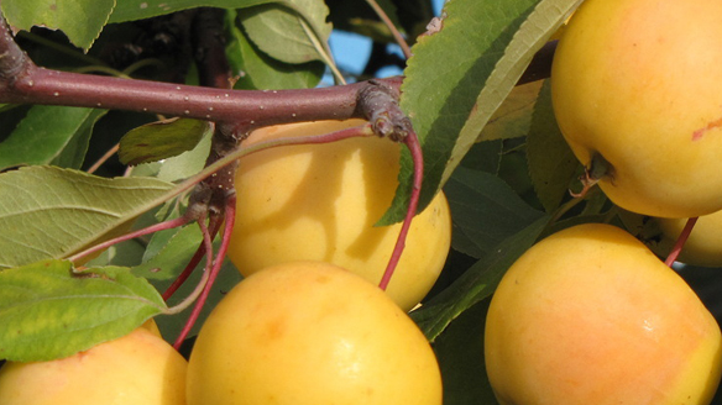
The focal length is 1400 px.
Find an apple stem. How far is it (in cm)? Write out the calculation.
Location: (411, 206)
Opposite edges: (386, 289), (407, 119)
Size in pixels = √((407 − 386)² + (289 − 119)²) = 171 px
True size ≈ 3.6 cm
Depth = focal length × true size / size in pixels = 1400 × 3.6 / 171 = 29.5 cm
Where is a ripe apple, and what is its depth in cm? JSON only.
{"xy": [313, 390], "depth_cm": 27.3}
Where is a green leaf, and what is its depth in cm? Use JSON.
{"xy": [502, 36], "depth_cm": 30.4}
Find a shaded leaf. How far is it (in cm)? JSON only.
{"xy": [35, 313], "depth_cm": 29.5}
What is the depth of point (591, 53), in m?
0.289
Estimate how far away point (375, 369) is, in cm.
27.5
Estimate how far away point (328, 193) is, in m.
0.318
